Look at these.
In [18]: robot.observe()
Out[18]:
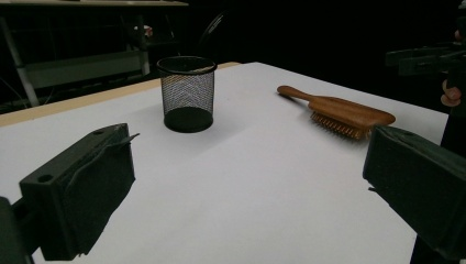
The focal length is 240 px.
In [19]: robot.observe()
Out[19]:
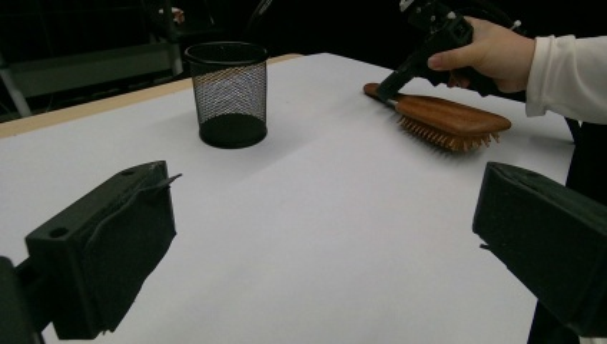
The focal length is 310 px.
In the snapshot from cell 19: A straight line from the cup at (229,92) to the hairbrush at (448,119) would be 253 millimetres long.
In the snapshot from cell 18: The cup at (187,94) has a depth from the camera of 344 millimetres.
